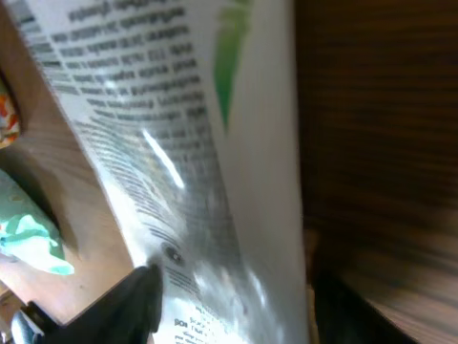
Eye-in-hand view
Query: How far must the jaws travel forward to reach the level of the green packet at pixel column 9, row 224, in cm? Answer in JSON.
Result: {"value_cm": 10}
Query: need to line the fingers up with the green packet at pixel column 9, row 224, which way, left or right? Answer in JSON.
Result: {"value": "left"}
